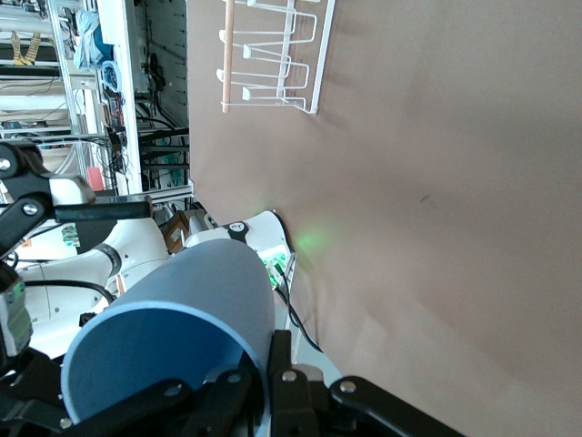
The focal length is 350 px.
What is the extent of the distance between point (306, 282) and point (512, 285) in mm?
523

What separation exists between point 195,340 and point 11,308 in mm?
317

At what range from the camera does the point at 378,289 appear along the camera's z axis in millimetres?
693

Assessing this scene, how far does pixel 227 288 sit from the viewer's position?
0.139 m

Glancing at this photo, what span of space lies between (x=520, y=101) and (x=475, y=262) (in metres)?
0.225

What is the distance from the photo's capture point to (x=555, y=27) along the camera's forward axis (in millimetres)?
382

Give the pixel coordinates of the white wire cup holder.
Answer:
(272, 55)

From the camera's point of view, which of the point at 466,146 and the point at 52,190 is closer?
the point at 52,190

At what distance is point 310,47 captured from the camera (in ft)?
2.332

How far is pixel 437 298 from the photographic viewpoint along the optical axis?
579 millimetres

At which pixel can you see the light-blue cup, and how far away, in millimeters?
(174,337), 191 millimeters

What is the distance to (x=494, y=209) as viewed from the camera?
0.474 meters

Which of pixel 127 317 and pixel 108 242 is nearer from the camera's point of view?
pixel 127 317

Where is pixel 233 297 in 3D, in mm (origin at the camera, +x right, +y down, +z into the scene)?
(-23, 30, 136)

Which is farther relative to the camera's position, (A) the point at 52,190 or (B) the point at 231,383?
(A) the point at 52,190

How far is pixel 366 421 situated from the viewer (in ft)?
0.319

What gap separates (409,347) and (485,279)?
0.221 m

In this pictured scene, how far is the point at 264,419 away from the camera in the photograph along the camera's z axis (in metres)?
0.127

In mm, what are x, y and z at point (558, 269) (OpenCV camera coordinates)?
(324, 61, 426)
